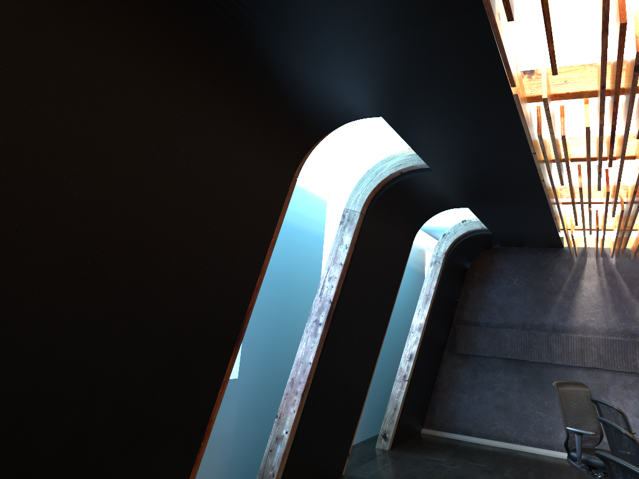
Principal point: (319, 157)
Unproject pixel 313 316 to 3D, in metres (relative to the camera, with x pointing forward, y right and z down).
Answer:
(5.01, -0.05, 1.46)

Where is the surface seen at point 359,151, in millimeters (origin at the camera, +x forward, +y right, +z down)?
(6345, 467, -72)

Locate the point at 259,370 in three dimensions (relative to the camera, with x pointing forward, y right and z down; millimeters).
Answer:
(5597, -610, 2183)

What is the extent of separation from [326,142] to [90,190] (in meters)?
3.84

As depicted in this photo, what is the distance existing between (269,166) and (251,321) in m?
2.49

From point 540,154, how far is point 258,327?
323 cm

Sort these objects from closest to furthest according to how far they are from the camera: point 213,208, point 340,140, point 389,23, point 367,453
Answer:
point 389,23
point 213,208
point 340,140
point 367,453

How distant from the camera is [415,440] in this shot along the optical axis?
27.2 ft

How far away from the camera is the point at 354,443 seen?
303 inches

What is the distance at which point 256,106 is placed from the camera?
3260mm

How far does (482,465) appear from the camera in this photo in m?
7.12

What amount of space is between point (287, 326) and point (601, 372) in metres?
5.11

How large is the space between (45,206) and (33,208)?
0.05 metres

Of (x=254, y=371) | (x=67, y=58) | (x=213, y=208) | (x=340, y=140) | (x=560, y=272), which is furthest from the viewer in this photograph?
(x=560, y=272)

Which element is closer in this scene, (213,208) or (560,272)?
(213,208)

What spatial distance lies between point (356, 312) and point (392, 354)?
4.34 m

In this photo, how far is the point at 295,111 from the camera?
3.50m

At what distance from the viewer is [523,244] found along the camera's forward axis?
343 inches

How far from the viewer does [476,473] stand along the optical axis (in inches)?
265

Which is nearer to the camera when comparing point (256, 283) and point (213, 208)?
point (213, 208)

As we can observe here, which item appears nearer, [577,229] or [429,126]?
[429,126]

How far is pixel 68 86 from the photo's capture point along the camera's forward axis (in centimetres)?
227

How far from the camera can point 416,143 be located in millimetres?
4242
